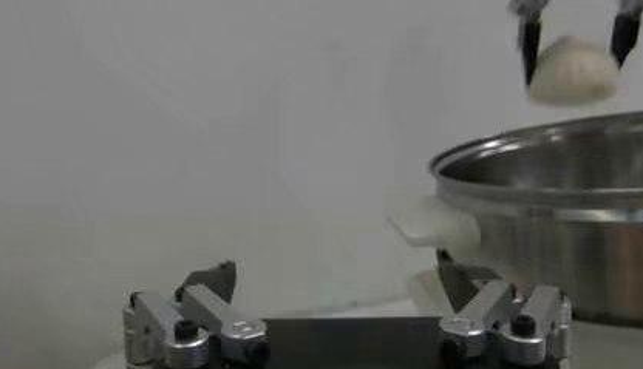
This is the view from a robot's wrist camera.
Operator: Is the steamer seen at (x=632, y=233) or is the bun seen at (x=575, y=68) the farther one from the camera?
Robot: Of the steamer seen at (x=632, y=233) and the bun seen at (x=575, y=68), the one with the larger depth is the bun.
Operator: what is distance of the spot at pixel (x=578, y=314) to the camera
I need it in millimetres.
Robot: The spot at pixel (x=578, y=314) lies at roughly 288 mm from the camera.
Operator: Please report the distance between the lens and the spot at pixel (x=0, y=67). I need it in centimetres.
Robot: The spot at pixel (x=0, y=67) sits 61.3 cm from the camera.
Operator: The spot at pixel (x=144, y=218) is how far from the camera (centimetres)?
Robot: The spot at pixel (x=144, y=218) appears at a camera distance of 66.2 cm.
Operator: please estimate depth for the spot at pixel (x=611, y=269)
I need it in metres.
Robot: The distance between the lens and the spot at pixel (x=611, y=269) is 0.269 m.
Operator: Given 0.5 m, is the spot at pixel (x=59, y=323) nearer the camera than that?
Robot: No
